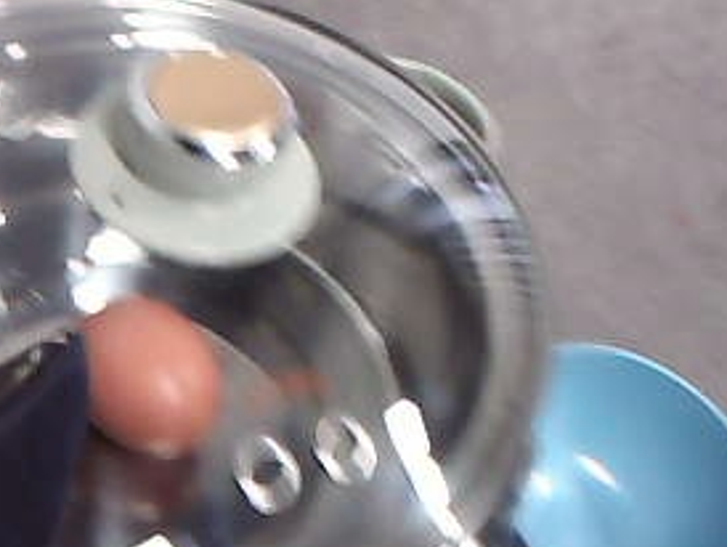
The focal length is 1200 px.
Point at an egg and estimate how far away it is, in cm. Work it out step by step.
Location: (155, 370)
Opposite edges: (152, 298), (152, 452)
Size in the image = 452 - 298 = 154 px
Physical size ≈ 5.3 cm
Depth = focal length × physical size / size in the image = 1200 × 5.3 / 154 = 41.3 cm
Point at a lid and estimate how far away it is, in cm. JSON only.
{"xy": [11, 157], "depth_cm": 40.7}
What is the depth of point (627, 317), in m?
0.60
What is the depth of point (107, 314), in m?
0.42
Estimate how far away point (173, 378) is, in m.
0.41
